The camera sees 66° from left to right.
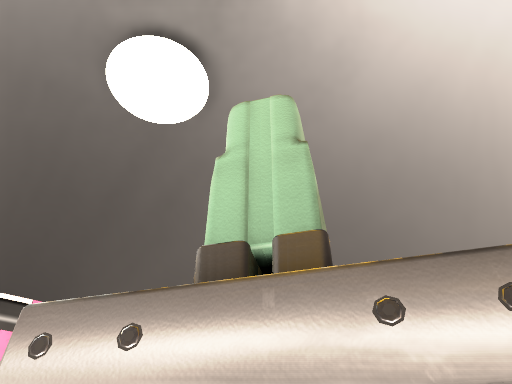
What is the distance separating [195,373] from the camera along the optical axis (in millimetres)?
61

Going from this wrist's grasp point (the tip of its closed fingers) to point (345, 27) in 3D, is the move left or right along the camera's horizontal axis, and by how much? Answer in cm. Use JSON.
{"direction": "right", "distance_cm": 4.5}

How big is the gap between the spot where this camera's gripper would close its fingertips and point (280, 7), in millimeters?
121

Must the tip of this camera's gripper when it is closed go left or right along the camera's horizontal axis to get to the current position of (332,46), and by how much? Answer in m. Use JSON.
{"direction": "right", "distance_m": 0.039}

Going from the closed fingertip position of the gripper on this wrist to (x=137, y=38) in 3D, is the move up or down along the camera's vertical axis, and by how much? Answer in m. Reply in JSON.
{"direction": "up", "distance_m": 0.067}

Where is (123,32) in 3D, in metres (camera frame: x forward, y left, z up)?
(0.228, 0.076, 0.092)

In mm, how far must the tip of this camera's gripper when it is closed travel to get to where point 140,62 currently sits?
130

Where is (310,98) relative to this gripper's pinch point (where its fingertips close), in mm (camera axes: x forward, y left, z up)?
(131, -30, 46)

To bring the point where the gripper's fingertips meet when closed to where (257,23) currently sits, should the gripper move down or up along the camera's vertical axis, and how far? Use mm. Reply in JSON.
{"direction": "up", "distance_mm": 79}

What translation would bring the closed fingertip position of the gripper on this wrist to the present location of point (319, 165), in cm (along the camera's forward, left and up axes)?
(17.8, -4.3, 0.5)

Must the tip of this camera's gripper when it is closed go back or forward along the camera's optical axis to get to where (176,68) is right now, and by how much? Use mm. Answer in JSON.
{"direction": "forward", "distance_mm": 96}

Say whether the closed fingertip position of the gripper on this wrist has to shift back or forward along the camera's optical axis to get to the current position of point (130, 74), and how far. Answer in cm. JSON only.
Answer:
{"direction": "forward", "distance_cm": 9.9}

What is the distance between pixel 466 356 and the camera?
54 millimetres

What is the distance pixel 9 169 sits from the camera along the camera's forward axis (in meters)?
0.313

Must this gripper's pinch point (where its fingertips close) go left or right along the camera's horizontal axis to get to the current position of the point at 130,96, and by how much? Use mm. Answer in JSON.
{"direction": "left", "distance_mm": 82}

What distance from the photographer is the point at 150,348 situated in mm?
66

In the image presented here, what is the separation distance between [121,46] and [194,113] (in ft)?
0.187

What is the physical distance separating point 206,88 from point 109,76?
0.056 meters

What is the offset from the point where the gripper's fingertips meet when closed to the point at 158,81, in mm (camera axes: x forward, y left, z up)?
(102, 63, 49)

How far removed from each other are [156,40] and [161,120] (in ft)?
0.180
